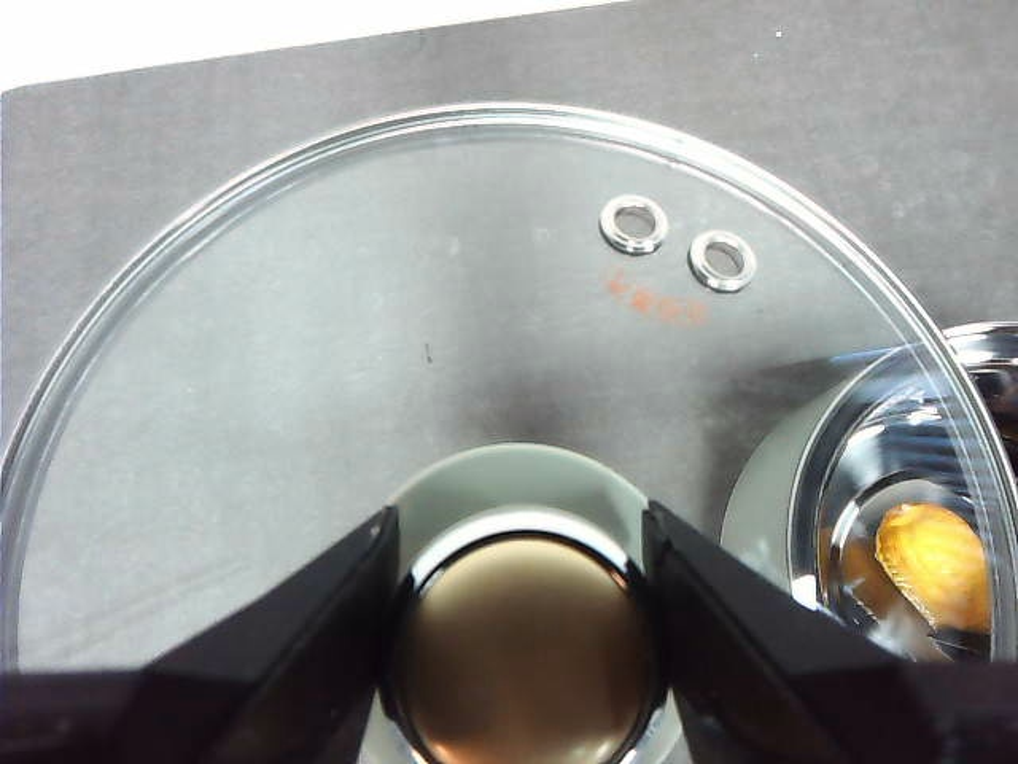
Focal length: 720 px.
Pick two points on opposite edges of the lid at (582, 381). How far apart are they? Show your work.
Actual size ≈ 22.2 cm
Edge pixels: (40, 388), (965, 377)
Size in the image = √((965 − 40)² + (388 − 377)²) = 925 px
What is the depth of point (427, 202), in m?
0.53
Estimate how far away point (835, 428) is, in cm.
35.0
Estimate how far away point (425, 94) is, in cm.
58.7
